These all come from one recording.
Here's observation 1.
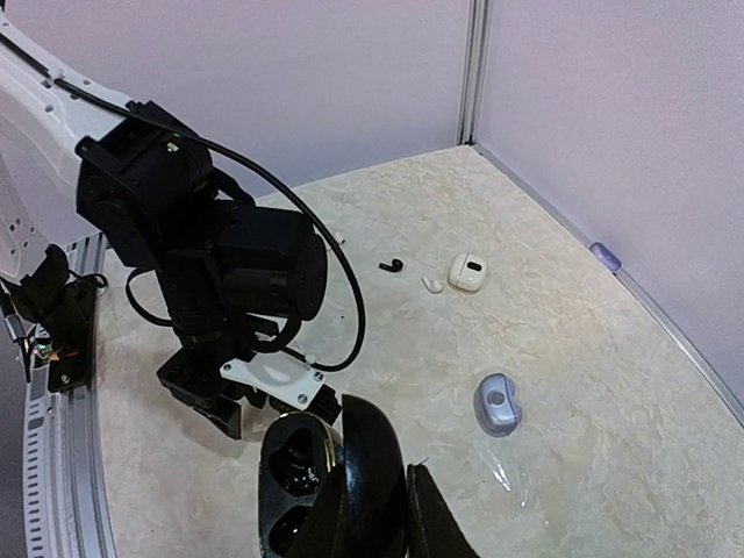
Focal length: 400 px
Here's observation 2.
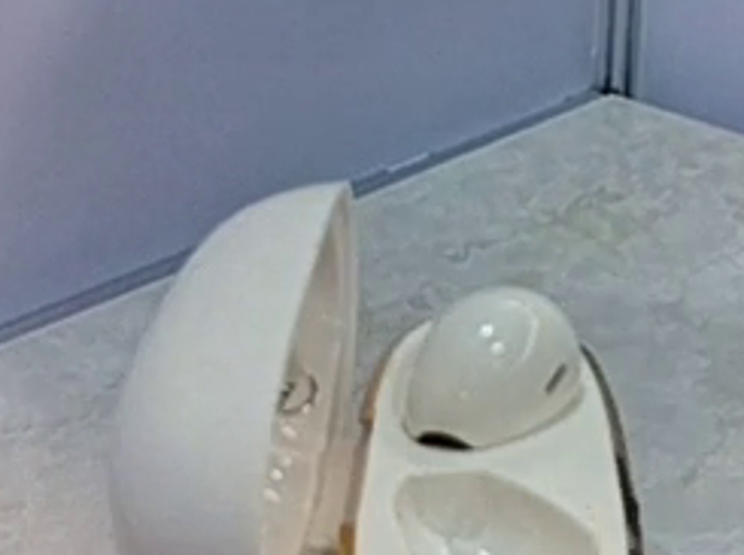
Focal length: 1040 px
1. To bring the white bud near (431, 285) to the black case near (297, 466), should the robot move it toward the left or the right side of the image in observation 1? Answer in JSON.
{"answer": "left"}
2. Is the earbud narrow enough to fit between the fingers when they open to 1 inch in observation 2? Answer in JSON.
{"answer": true}
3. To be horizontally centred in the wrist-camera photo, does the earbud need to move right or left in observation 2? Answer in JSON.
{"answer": "left"}
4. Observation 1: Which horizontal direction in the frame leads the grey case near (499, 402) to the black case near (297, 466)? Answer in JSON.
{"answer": "left"}
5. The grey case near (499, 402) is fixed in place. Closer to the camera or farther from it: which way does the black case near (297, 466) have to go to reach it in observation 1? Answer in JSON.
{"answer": "farther"}
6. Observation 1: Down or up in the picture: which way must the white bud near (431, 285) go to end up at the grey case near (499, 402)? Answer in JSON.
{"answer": "down"}
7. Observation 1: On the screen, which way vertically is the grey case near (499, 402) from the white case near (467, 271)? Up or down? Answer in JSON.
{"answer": "down"}
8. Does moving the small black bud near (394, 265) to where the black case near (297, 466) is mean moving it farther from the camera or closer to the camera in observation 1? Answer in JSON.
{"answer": "closer"}
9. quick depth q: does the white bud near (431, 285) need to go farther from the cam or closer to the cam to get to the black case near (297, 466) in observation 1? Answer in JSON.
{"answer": "closer"}
